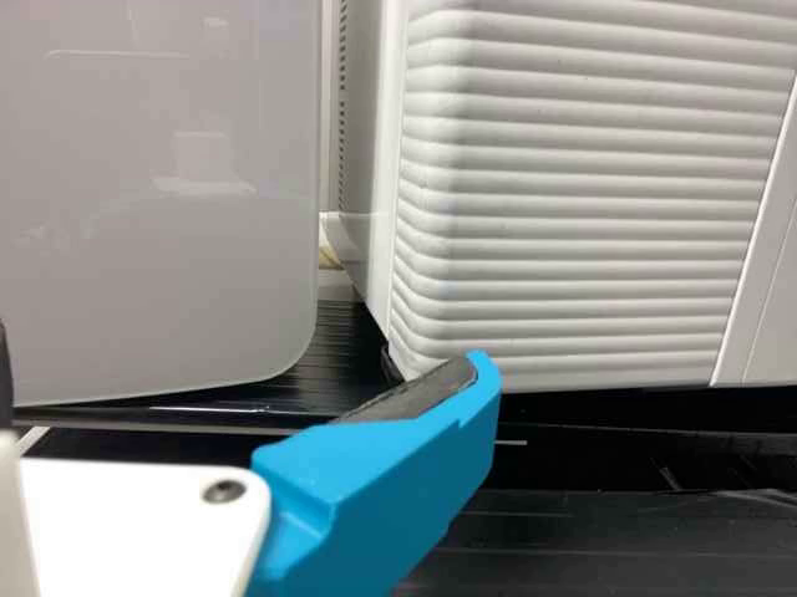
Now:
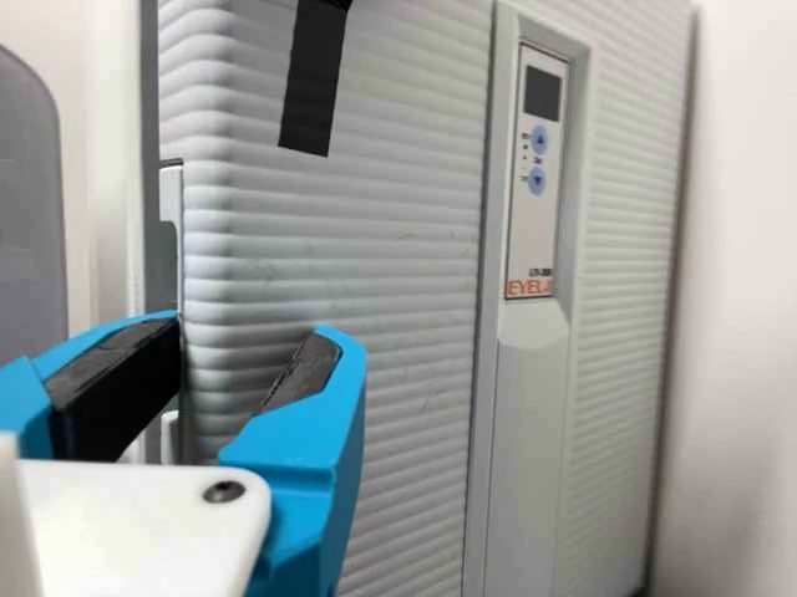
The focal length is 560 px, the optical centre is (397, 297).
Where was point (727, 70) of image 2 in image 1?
out of view
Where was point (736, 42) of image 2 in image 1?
out of view
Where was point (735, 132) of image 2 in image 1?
out of view
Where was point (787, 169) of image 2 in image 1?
out of view
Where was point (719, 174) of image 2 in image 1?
out of view
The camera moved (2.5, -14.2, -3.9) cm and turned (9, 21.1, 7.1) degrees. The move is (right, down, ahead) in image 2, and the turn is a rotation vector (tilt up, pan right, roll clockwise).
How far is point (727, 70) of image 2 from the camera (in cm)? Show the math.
In image 1: out of view, so can't triangulate
Depth by eye ~ 31.0 cm
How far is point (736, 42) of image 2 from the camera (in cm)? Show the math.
In image 1: out of view, so can't triangulate
Depth by eye ~ 30.6 cm
